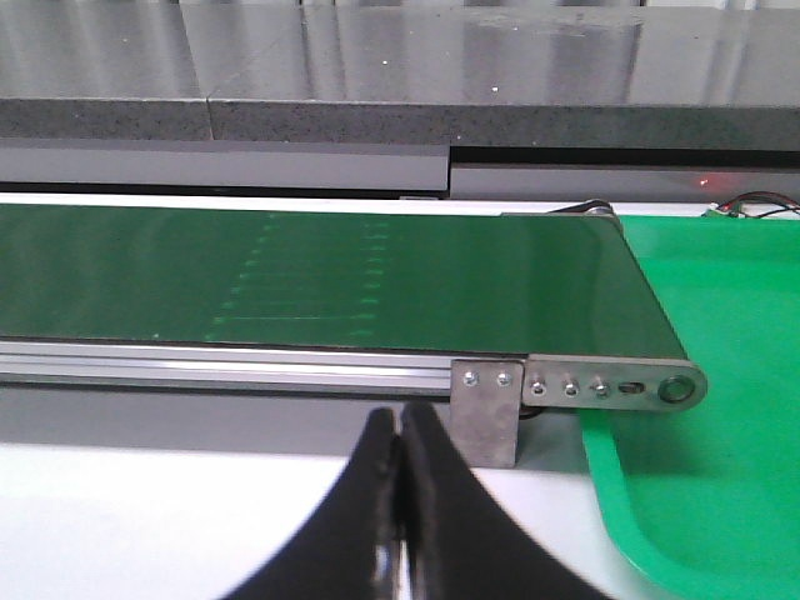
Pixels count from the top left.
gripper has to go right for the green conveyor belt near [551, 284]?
yes

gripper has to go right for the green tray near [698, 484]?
yes

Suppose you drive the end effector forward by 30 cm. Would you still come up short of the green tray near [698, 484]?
no

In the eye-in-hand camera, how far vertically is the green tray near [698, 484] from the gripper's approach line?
down: 12.8 cm

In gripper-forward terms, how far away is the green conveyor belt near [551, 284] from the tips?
22.0 cm

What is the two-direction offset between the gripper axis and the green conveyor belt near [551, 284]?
right: 8.1 cm, down: 4.7 cm

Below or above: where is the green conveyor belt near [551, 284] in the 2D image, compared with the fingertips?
above

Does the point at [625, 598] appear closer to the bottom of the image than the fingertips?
yes

